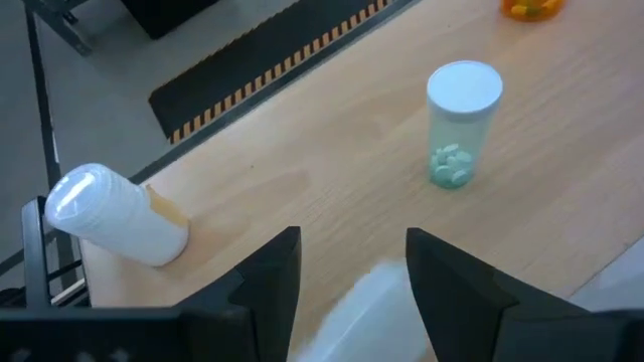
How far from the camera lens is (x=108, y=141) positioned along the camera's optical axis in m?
1.747

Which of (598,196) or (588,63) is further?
(588,63)

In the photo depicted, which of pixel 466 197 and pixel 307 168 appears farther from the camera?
pixel 307 168

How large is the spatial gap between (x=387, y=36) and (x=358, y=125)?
0.267 ft

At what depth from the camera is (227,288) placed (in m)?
0.065

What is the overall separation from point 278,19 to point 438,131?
81.08 inches

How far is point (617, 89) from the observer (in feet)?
0.564

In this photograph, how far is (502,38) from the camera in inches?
8.20

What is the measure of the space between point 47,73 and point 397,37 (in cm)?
289.7

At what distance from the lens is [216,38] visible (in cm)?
198.1

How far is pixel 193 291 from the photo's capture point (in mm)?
172

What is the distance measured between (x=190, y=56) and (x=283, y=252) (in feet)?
7.147

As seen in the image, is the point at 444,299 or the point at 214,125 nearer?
the point at 444,299

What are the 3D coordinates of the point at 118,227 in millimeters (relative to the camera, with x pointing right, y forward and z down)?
(-92, 145, 20)

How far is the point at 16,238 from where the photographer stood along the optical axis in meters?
1.569

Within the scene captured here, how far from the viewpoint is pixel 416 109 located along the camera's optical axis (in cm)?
19.7

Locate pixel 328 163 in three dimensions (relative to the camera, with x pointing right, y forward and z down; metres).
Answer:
(0.002, 0.191, -0.012)
